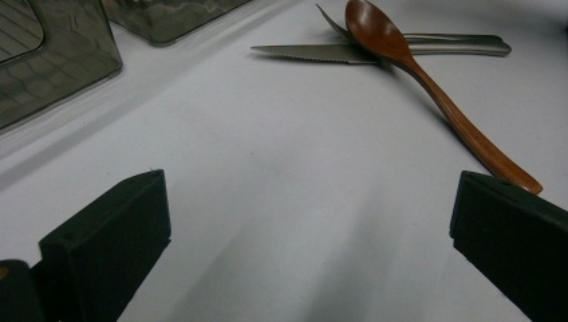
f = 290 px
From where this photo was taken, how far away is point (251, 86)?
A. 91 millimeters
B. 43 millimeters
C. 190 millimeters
C

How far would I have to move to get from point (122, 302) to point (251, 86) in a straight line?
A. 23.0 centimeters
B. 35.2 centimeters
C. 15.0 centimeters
C

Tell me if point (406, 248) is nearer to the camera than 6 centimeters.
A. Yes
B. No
B

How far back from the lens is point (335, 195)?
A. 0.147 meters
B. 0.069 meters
A

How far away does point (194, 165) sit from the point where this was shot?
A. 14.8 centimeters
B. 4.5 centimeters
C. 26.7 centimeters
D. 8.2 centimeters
A

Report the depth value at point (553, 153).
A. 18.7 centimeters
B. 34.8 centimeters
A

